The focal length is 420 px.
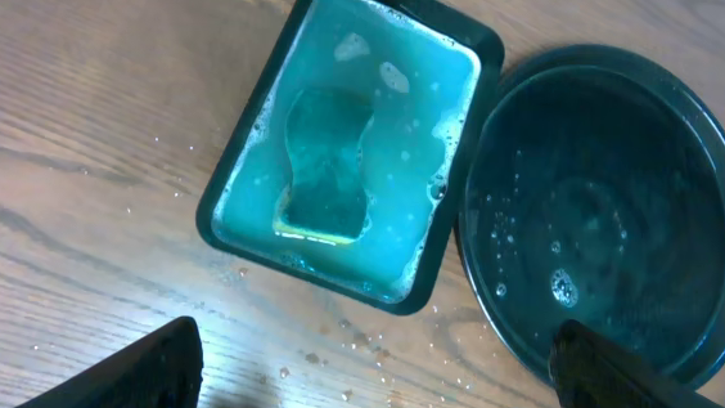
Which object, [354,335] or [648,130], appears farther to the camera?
[648,130]

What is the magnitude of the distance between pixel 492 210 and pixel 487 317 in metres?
0.098

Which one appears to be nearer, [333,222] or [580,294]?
[333,222]

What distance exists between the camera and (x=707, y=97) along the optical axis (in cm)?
48.5

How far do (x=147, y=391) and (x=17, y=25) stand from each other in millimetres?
378

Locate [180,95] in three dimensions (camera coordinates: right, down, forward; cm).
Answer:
(-15.0, -8.9, 34.7)

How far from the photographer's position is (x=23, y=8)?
1.079ft

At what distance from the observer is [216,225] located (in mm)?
337

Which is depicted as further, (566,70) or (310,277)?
(566,70)

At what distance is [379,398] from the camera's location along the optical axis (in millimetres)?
352

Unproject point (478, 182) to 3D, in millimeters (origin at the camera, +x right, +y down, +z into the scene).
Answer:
(110, -21, 391)

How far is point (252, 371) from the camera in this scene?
1.090ft

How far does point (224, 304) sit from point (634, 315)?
39.2 centimetres

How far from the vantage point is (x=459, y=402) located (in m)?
0.367

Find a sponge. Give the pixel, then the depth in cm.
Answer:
[323,169], 35.6 cm

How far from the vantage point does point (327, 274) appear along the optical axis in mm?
351

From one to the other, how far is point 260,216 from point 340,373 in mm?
144

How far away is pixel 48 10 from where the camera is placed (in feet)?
1.091
